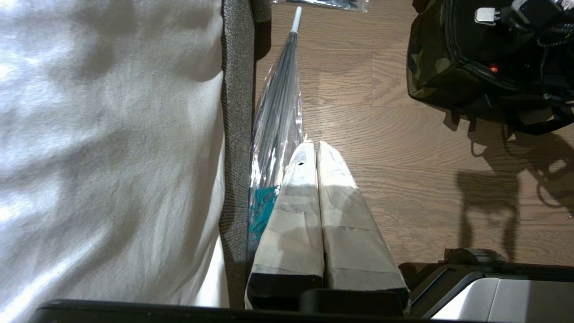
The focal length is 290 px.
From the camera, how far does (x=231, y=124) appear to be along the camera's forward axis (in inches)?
14.03

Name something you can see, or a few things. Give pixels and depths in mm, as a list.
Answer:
- bed (112,135): 132 mm
- open camouflage bag (430,71): 563 mm

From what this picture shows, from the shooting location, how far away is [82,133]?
11.7cm

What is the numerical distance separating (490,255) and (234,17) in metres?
0.568

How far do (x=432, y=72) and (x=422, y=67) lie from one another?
1.75 inches

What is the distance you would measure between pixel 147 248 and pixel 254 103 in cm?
53.6

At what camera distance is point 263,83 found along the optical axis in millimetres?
662

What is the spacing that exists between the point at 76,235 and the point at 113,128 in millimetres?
48

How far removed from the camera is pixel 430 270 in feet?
1.990

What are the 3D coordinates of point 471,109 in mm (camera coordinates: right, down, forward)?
(395, -124, 609)

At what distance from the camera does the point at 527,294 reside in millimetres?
360

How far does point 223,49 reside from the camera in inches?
13.09

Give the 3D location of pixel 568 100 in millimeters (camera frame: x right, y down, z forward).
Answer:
(491, -116, 495)

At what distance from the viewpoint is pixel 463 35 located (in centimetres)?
50.5

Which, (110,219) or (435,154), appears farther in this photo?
(435,154)

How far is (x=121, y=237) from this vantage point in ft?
0.451

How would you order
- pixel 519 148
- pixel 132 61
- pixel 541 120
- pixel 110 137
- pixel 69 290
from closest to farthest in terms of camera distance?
1. pixel 69 290
2. pixel 110 137
3. pixel 132 61
4. pixel 541 120
5. pixel 519 148

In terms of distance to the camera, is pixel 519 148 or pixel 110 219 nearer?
pixel 110 219
